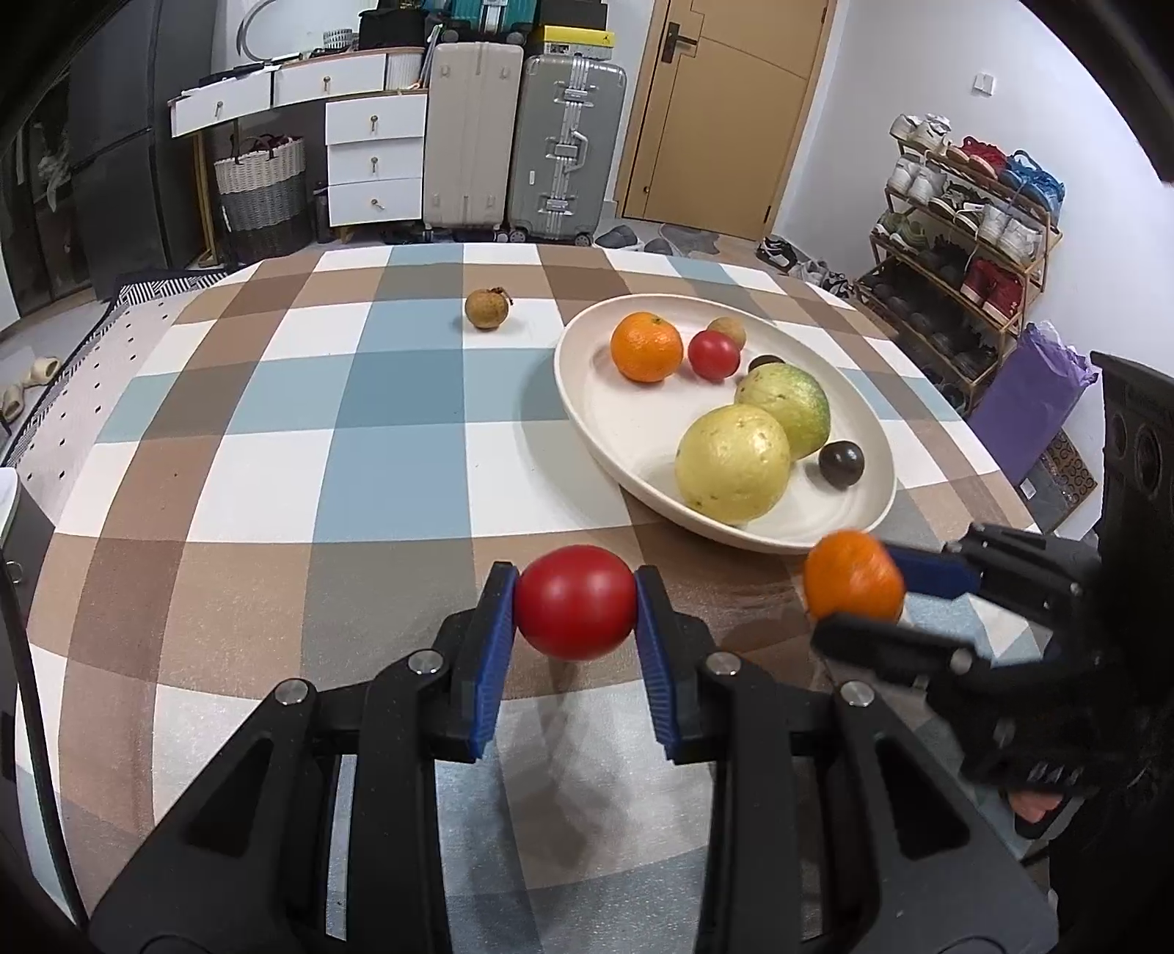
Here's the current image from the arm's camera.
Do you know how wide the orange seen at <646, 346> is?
about 0.039 m

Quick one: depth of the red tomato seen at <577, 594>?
about 0.105 m

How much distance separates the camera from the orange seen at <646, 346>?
about 0.231 m

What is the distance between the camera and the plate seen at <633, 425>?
about 0.225 m

